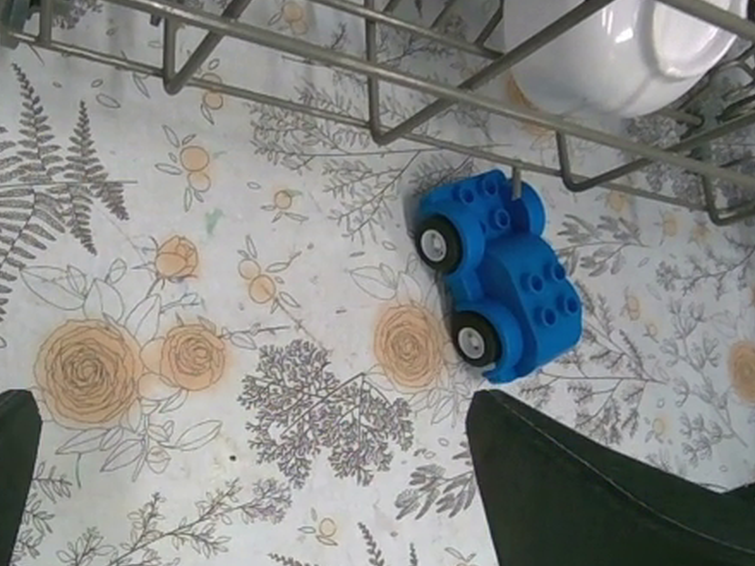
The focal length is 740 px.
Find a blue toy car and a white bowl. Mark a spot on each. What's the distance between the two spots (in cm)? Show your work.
Blue toy car: at (484, 246), depth ~ 33.6 cm
White bowl: at (625, 64), depth ~ 29.2 cm
Gap across the image ~ 8.2 cm
Depth gap = 33.6 - 29.2 = 4.4 cm
Distance = sqrt(gap across the image**2 + depth gap**2) = sqrt(8.2**2 + 4.4**2) = 9.3 cm
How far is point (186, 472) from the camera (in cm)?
28.1
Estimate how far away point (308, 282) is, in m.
0.320
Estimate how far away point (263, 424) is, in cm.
29.9
